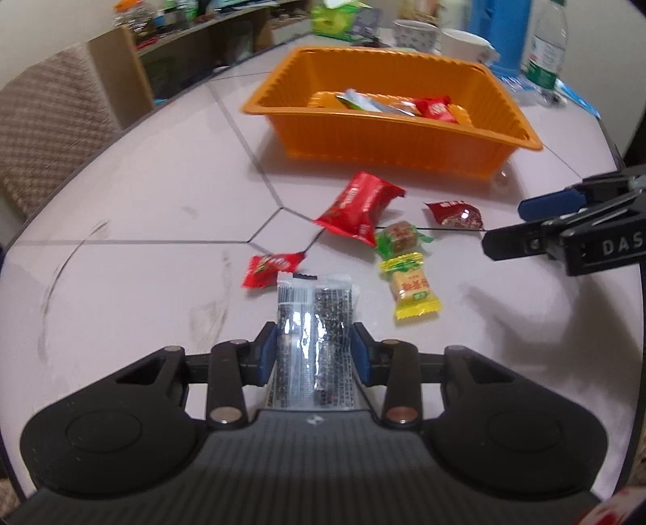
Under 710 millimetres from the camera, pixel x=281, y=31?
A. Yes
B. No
B. No
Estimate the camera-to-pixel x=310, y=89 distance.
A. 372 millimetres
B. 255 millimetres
A. 372 millimetres
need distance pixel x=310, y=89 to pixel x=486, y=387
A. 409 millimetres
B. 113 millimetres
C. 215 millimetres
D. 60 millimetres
A. 409 millimetres
